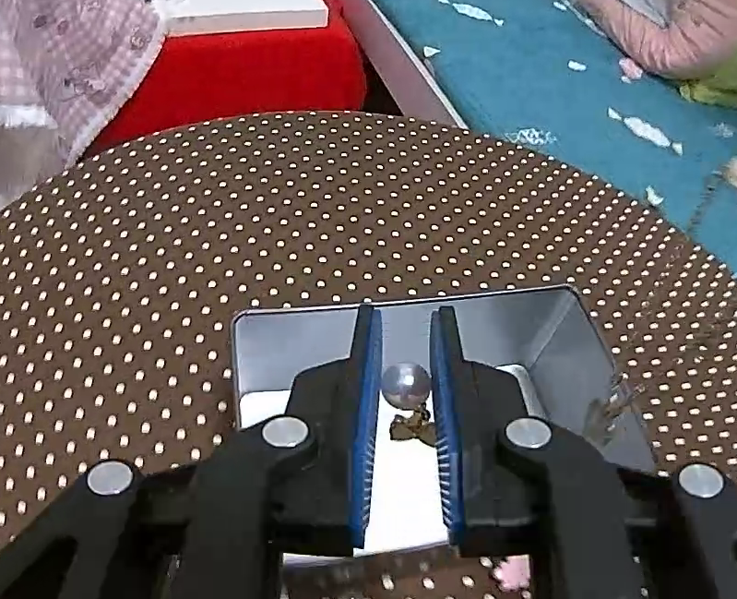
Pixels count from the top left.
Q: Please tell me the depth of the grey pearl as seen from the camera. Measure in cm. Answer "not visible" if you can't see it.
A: 12.9
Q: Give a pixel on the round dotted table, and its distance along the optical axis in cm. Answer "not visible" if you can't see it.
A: 221,233, 31.2 cm
